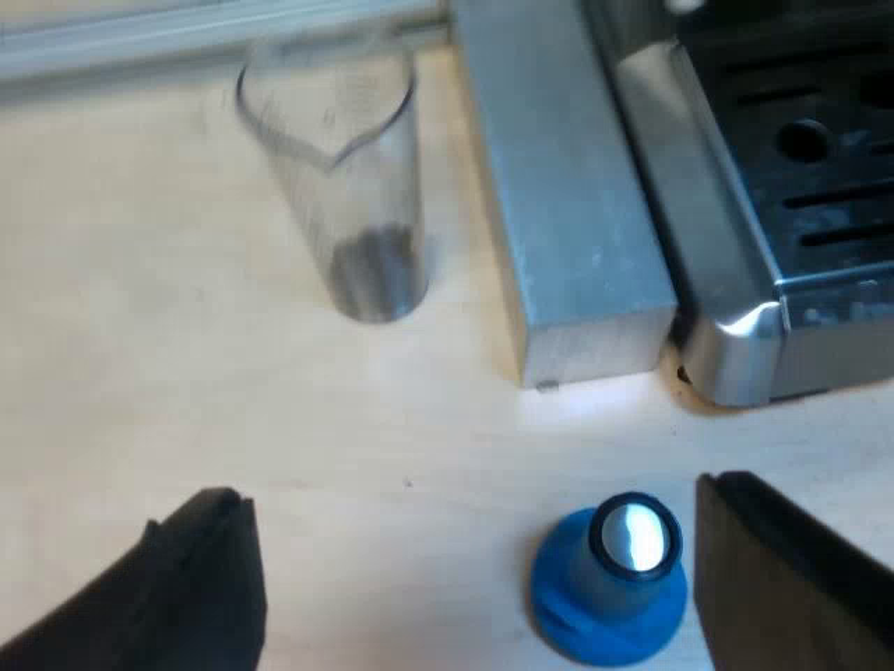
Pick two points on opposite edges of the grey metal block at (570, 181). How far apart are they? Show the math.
True span ≈ 5.1 cm
Edge pixels: (492, 197), (634, 169)
Apparent span = √((634 − 492)² + (197 − 169)²) = 145 px
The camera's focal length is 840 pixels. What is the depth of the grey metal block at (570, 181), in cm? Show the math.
Distance = focal length × true span / apparent span = 840 × 5.1 / 145 = 29.5 cm
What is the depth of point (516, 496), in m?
0.297
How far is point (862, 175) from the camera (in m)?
0.286
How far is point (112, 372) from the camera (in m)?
0.325
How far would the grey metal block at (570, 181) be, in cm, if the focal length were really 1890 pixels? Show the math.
Distance = focal length × true span / apparent span = 1890 × 5.1 / 145 = 66.5 cm
